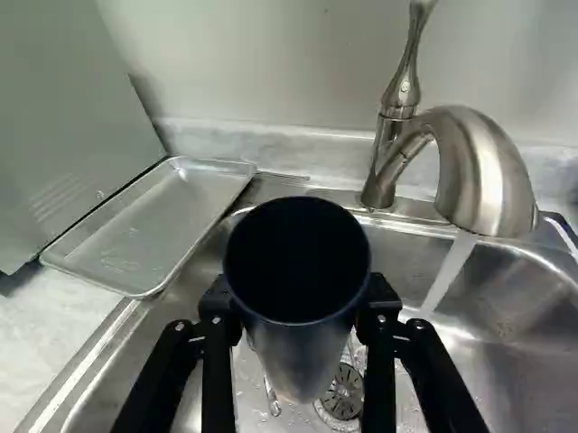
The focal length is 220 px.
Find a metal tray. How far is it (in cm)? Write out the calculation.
Location: (135, 241)
Edge pixels: (89, 280), (239, 162)
Span in the image = sqrt((239 - 89)**2 + (280 - 162)**2) = 191 px
Physical span ~ 32.8 cm
Depth = focal length * physical span / span in the image = 220 * 32.8 / 191 = 37.8 cm
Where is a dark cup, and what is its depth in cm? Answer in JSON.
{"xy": [298, 257], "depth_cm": 17.4}
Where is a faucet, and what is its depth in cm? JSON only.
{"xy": [484, 196], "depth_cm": 12.3}
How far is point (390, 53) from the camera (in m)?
0.32
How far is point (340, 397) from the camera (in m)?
0.37
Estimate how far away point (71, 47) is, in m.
0.30
